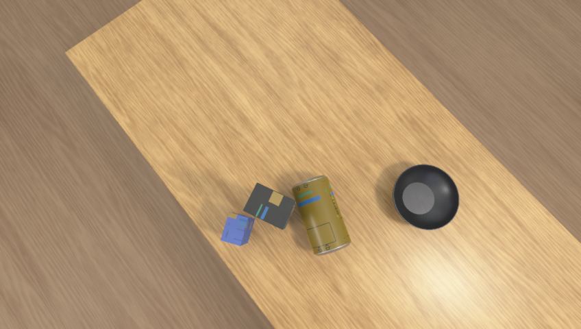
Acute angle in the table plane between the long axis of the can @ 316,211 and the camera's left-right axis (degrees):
71 degrees
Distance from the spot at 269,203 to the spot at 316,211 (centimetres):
14.9 cm
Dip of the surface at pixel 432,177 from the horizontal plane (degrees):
43 degrees
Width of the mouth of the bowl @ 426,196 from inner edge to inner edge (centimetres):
11.1 cm
